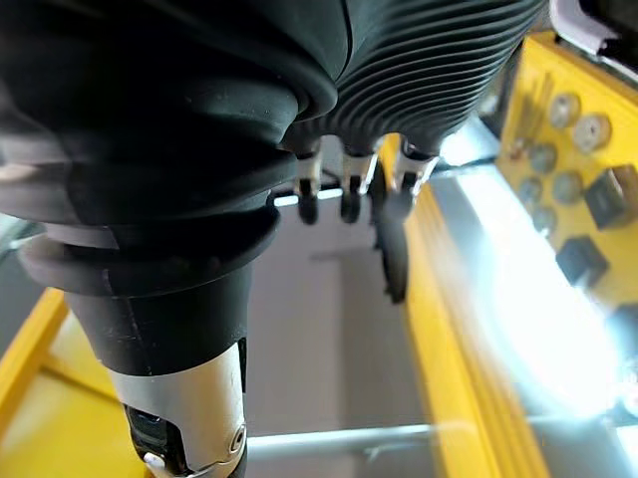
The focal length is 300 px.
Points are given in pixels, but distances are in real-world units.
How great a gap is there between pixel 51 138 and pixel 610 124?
0.90 meters

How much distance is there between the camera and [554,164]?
0.78 metres

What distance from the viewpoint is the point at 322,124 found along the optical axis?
0.346 feet

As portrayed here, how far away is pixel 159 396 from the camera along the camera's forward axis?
3.01 inches

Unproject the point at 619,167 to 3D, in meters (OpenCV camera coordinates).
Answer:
(0.622, -0.171, 0.599)

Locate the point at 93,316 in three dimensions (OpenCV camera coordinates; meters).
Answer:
(-0.047, 0.014, 0.064)

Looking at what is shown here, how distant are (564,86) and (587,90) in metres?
0.05

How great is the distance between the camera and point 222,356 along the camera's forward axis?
0.264ft

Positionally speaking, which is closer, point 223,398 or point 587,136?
point 223,398

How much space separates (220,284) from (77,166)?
34 mm

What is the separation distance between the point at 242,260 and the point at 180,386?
0.04 meters

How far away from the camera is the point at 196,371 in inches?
3.01

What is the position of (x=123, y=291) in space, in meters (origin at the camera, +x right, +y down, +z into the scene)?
(-0.036, 0.008, 0.058)

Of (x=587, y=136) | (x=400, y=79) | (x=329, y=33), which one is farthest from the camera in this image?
(x=587, y=136)

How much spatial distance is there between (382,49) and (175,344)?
0.280 feet

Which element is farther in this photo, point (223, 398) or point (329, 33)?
point (223, 398)

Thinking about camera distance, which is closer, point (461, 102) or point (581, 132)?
point (461, 102)

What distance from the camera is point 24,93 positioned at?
40mm

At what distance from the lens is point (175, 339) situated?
70 millimetres

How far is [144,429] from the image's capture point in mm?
82

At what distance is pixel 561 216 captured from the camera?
77.3 cm

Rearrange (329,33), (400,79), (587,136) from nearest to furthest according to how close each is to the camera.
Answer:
1. (329,33)
2. (400,79)
3. (587,136)

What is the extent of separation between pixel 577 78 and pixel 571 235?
38.4 cm
